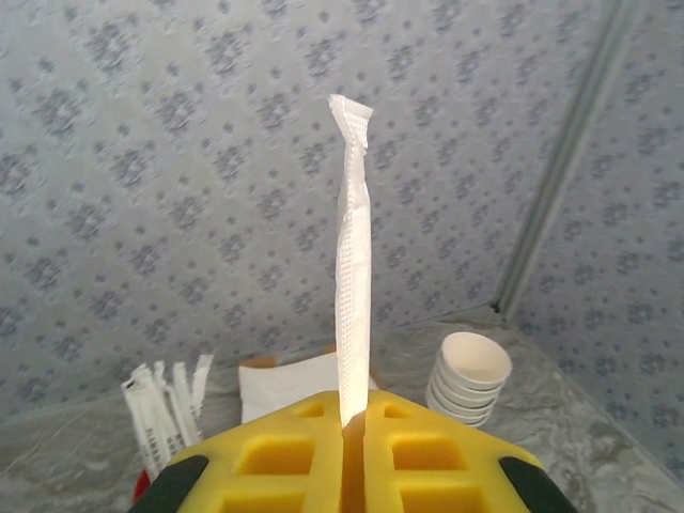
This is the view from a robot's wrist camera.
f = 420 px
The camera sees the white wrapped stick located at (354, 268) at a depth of 80mm.
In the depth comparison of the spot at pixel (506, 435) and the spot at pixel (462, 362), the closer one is the spot at pixel (462, 362).
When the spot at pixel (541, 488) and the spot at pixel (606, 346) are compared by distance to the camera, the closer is the spot at pixel (541, 488).
